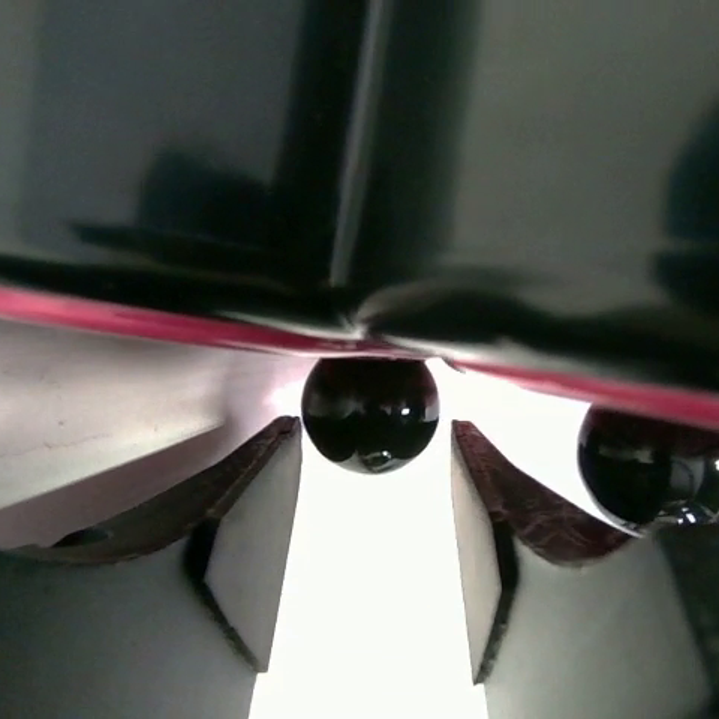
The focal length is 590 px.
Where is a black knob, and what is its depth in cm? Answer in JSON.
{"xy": [370, 411], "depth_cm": 12.9}
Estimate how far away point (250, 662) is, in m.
0.10
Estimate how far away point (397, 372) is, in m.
0.13
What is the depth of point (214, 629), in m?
0.08
